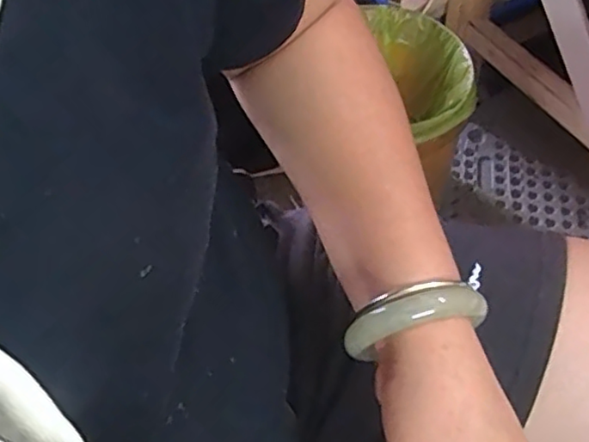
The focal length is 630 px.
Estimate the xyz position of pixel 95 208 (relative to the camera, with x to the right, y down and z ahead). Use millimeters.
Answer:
(-49, -3, 175)

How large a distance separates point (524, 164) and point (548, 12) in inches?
12.99

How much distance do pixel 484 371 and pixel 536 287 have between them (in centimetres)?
13.6

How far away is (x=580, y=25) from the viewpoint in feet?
2.50

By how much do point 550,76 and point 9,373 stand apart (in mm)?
899

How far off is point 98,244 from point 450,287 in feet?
0.55

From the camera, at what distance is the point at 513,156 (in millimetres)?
1075

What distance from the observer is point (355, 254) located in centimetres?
31.5

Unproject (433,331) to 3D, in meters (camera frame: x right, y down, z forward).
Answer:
(0.063, 0.049, 0.272)

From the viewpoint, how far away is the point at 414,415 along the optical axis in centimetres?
26.2

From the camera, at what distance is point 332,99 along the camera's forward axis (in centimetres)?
33.8

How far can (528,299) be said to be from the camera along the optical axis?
379 mm

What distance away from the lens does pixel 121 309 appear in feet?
0.61

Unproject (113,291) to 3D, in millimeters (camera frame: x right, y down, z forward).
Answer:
(-46, 19, 182)

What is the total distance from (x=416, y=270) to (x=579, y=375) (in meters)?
0.17

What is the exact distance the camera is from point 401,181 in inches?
12.63

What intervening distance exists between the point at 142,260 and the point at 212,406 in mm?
133

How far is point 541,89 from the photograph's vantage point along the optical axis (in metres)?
0.92
